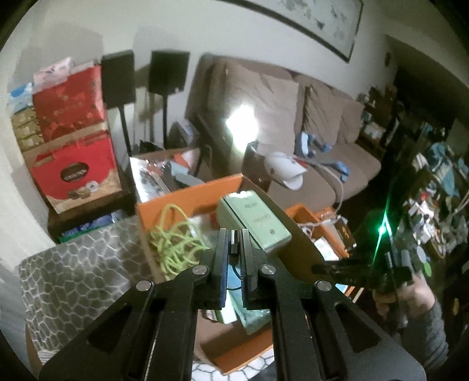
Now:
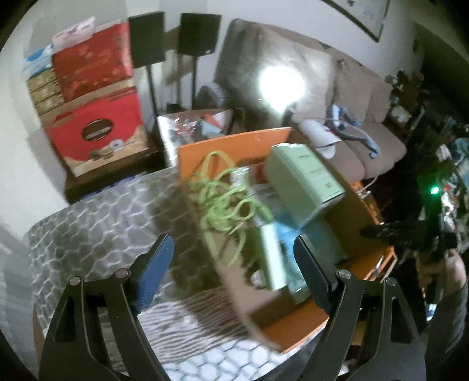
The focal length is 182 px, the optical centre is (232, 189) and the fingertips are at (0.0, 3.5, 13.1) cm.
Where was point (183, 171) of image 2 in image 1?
[144, 221]
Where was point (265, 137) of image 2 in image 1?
[219, 187]
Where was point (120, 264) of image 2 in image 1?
[100, 299]
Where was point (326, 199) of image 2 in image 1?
[269, 245]
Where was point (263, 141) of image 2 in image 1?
[216, 191]
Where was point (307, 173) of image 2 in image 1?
[252, 222]
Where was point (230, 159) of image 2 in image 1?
[183, 212]
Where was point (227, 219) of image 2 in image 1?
[183, 264]
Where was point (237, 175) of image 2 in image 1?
[192, 223]
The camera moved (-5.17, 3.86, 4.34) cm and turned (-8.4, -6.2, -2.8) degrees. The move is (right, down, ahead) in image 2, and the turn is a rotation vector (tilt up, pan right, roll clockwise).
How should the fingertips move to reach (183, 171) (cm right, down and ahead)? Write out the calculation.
Match in image 1: (144, 221)
Lens distortion: too large to triangulate
Depth ≈ 29.4 cm
Right of the camera ≈ -8.3 cm
Down from the camera ≈ -3.0 cm
From the fingertips = (right, down, depth) - fingertips = (-8.3, -3.0, 29.4) - (0.0, 3.5, 13.1) = (-8.3, -6.5, 16.3) cm
If I closed now, would that point be between the fingertips? no
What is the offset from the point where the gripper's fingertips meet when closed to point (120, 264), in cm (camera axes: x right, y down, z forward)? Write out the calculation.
Match in image 1: (100, 299)
Lens distortion: too large to triangulate
Depth ≈ 22.8 cm
Right of the camera ≈ -17.7 cm
Down from the camera ≈ 11.9 cm
From the fingertips = (right, down, depth) - fingertips = (-17.7, 11.9, 22.8) - (0.0, 3.5, 13.1) = (-17.7, 8.4, 9.7) cm
If I closed now, would that point be between the fingertips? no
